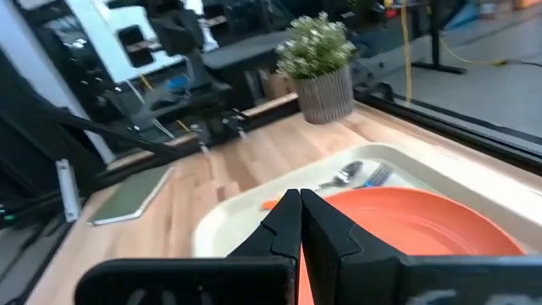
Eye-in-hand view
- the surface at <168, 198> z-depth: 0.601 meters.
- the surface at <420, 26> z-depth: 4.644 meters.
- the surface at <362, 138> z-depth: 0.581 meters.
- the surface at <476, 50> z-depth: 3.843 meters.
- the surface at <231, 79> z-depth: 1.195 meters.
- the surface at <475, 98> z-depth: 2.700 meters.
